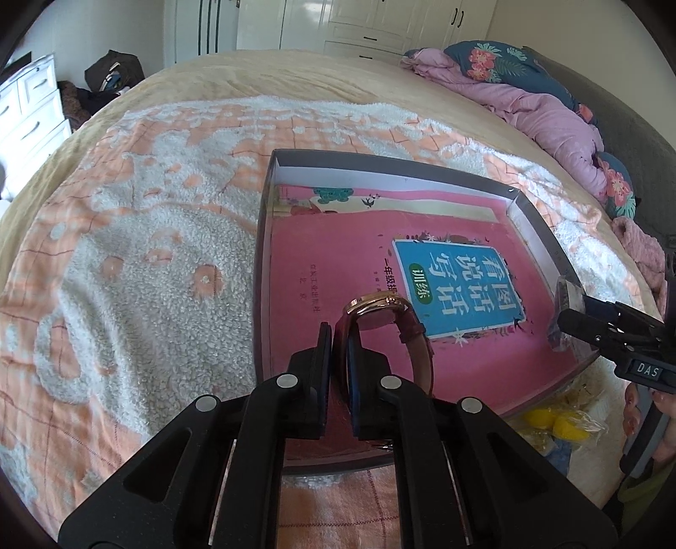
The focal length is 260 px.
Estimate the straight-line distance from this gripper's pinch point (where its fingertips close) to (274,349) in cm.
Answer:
3.9

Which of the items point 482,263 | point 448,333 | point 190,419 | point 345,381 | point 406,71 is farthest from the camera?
point 406,71

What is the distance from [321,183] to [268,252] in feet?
0.337

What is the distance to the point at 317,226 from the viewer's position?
8.06 inches

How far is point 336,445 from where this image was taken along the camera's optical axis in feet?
0.362

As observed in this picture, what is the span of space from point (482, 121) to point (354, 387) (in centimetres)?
93.1

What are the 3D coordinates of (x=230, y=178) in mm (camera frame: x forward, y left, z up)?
(227, 103, 89)

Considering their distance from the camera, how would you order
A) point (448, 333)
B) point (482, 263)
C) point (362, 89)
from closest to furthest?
1. point (448, 333)
2. point (482, 263)
3. point (362, 89)

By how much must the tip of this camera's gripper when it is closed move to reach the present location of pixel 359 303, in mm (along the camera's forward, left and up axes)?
(-16, -10, 20)

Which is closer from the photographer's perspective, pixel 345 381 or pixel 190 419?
pixel 190 419

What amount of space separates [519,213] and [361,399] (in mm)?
320

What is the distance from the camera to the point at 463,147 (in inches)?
13.15

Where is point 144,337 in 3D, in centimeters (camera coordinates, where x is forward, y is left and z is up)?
(12.3, 11.9, -4.2)

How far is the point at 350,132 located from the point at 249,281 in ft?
0.866

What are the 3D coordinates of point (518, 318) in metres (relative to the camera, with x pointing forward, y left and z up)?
(0.189, -0.161, -0.044)

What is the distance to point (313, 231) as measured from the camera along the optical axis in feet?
0.658

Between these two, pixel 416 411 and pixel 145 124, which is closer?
pixel 416 411

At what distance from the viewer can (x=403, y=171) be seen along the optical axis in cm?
23.8

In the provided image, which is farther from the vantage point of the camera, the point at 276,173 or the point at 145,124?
the point at 145,124

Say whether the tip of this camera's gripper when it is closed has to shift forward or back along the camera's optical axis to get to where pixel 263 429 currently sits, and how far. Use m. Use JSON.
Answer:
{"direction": "back", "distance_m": 0.075}

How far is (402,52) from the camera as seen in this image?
5.762ft

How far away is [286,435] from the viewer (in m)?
0.063

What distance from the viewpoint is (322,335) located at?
0.347ft

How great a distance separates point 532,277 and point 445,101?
0.801m

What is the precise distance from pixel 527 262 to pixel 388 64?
1554mm

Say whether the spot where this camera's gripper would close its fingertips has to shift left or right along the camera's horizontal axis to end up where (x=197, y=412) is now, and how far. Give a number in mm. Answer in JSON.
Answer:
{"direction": "left", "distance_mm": 40}

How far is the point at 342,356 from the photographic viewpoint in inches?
4.04
